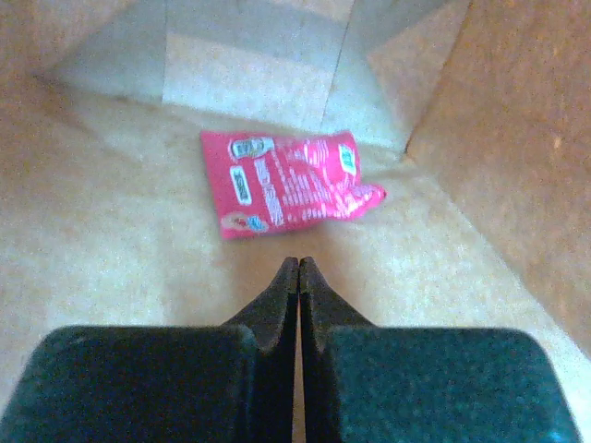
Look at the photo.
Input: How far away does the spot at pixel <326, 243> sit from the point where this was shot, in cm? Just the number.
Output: 24
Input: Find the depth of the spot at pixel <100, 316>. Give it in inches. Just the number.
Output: 7
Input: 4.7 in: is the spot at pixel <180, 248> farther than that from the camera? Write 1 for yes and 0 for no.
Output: 1
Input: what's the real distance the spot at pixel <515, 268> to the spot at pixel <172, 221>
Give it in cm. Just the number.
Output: 25
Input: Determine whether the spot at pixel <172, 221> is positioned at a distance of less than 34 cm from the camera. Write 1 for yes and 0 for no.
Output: 1
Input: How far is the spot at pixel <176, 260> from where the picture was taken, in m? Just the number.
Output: 0.20
